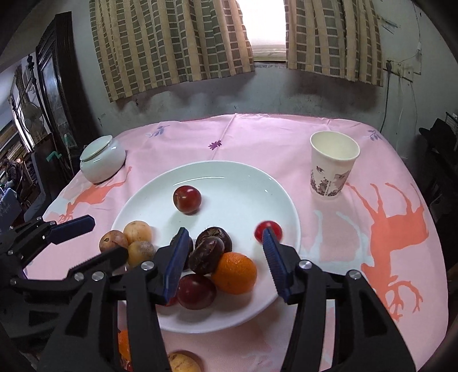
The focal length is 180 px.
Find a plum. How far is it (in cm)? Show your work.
Position in the image: (187, 199)
Endpoints: (187, 185), (187, 215)
Apparent span = 215 − 185 = 30 px
True span ≈ 4.2 cm
Depth = focal length × true span ÷ apparent span = 180 × 4.2 ÷ 30 = 25.2 cm
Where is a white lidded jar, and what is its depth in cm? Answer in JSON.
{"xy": [102, 163], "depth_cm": 34.6}
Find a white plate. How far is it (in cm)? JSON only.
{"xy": [229, 183], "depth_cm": 27.6}
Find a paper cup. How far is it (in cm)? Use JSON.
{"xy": [333, 163], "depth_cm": 18.2}
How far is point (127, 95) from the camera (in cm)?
79.8
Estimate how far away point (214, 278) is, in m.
0.150
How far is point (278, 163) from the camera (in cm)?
30.0
